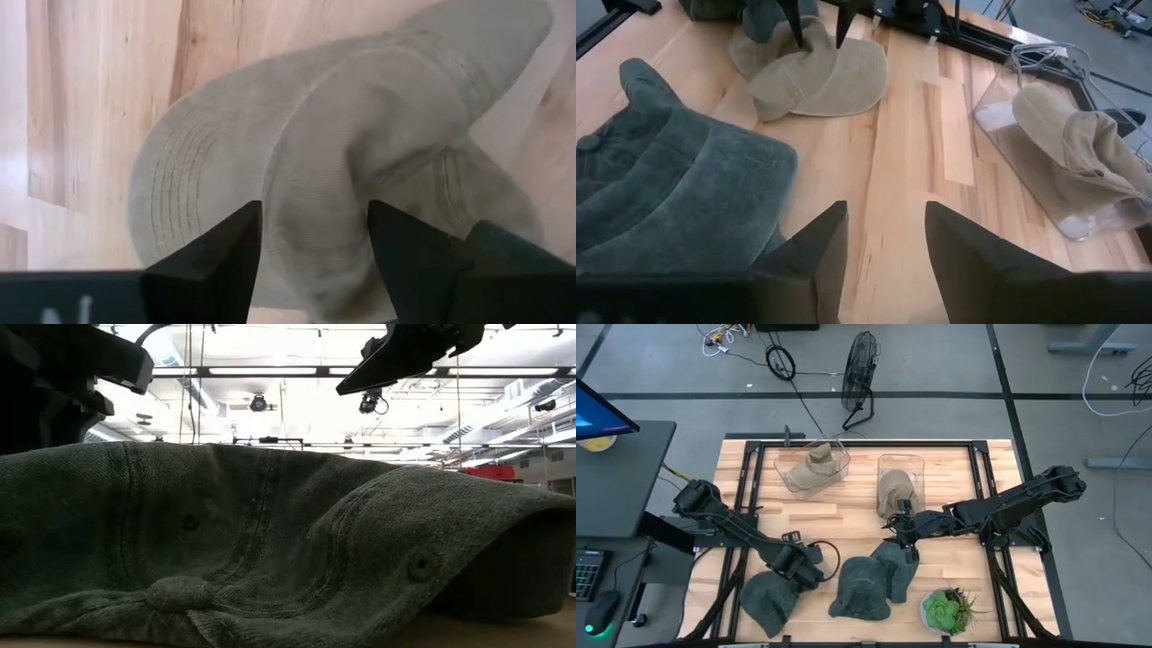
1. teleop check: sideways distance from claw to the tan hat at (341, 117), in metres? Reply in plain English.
0.008 m right or so.
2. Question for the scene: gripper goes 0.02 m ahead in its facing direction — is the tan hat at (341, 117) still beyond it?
no
